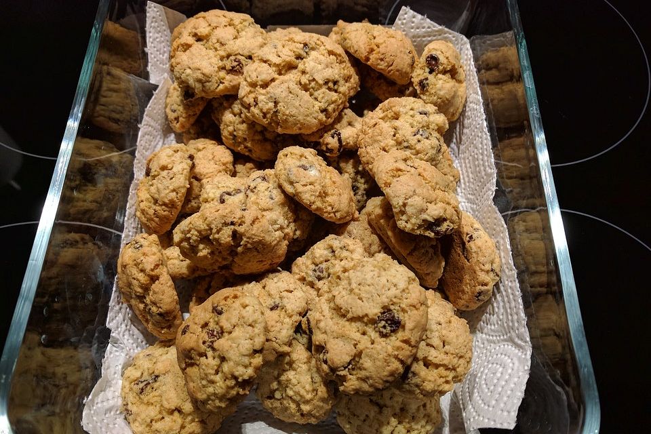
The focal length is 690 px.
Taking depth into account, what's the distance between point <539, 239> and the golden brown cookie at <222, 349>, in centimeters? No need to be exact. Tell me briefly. Point <539, 239> and the golden brown cookie at <222, 349> are 16 cm apart.
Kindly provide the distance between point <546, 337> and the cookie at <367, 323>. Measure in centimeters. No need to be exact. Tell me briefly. From point <546, 337> to the cookie at <367, 323> it is 9 cm.
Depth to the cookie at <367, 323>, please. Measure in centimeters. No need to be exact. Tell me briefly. In camera coordinates, the cookie at <367, 323> has a depth of 31 cm.
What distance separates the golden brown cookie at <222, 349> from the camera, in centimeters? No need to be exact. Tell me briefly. The estimated depth of the golden brown cookie at <222, 349> from the camera is 30 cm.
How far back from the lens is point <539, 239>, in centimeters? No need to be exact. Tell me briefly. Point <539, 239> sits 35 cm from the camera.
